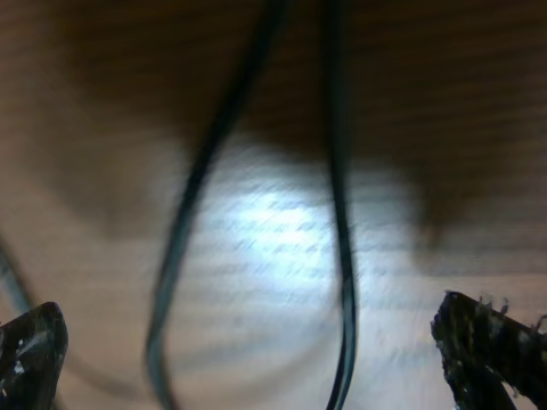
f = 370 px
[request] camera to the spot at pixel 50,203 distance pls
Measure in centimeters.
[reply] approx. 11.1 centimeters
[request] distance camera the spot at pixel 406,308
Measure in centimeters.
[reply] approx. 11.9 centimeters
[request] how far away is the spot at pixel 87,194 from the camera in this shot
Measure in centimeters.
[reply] approx. 10.9 centimeters
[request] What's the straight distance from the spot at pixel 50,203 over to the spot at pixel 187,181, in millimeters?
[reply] approx. 47 millimeters
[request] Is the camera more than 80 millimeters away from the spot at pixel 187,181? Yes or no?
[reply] yes
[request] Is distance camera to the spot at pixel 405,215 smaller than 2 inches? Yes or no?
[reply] no
